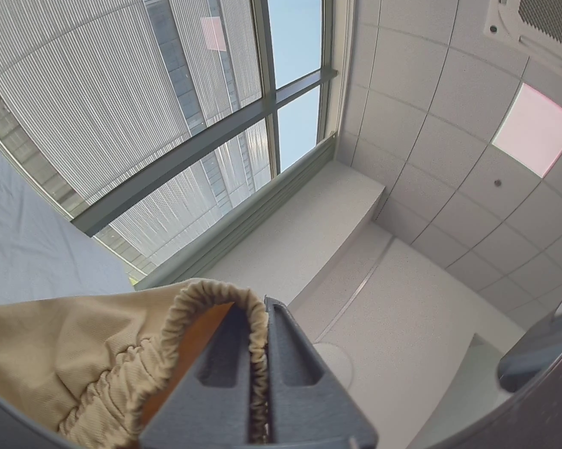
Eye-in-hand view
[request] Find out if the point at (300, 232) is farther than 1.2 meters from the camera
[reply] Yep
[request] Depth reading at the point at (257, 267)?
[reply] It's about 2.16 meters away.
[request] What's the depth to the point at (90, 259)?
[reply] 0.87 meters, roughly.
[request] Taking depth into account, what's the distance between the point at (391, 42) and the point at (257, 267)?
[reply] Best guess: 2.36 meters.
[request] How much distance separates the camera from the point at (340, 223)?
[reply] Its depth is about 2.42 meters.
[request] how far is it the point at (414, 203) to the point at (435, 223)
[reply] Somewhere around 0.35 meters.
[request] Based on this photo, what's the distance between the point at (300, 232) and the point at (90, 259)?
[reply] Close to 1.88 meters.
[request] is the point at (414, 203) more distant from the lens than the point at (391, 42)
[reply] Yep
